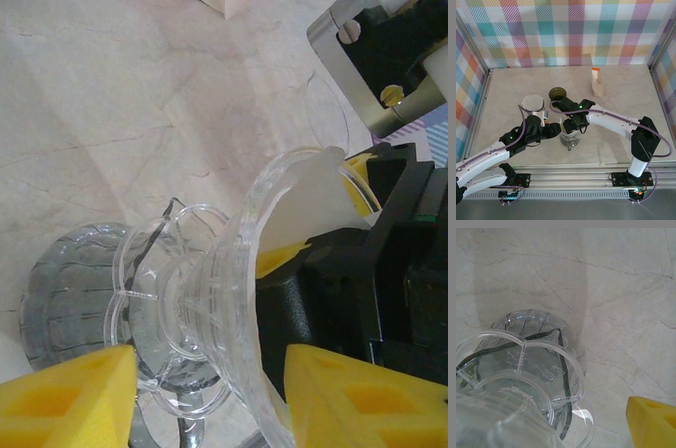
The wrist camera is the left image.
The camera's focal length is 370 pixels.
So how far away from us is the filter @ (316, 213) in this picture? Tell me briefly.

Maybe 12.0cm.

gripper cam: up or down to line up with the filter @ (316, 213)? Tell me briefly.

Up, in the image.

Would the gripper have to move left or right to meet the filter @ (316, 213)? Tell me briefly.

From what I can see, right.

